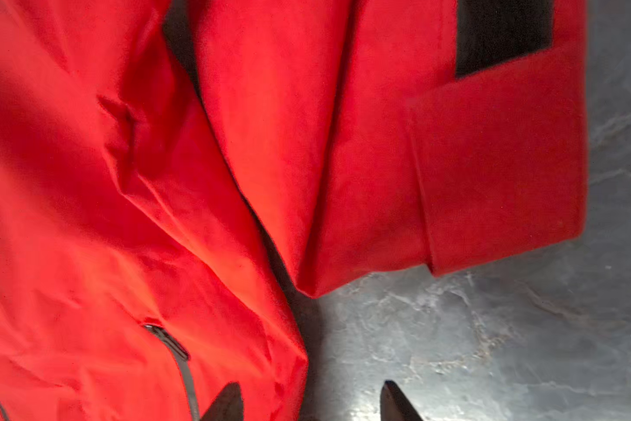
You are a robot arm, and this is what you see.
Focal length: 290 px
On the horizontal axis of the image, the gripper is positioned relative to the red jacket @ (79, 226) on the right.
Moving the zipper @ (180, 355) over to the red jacket @ (79, 226) requires a horizontal shift in the frame to the left.
Gripper direction (vertical, image) to get closer to the red jacket @ (79, 226): up.
